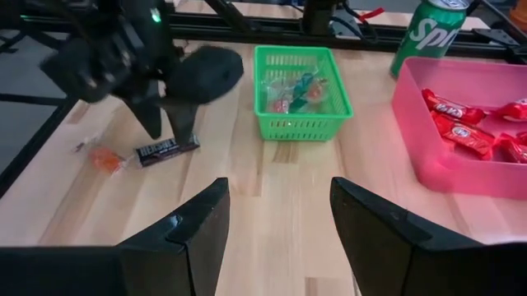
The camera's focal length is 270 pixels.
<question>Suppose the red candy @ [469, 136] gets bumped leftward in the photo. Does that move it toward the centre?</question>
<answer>yes</answer>
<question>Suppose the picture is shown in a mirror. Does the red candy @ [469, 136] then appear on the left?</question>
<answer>yes</answer>
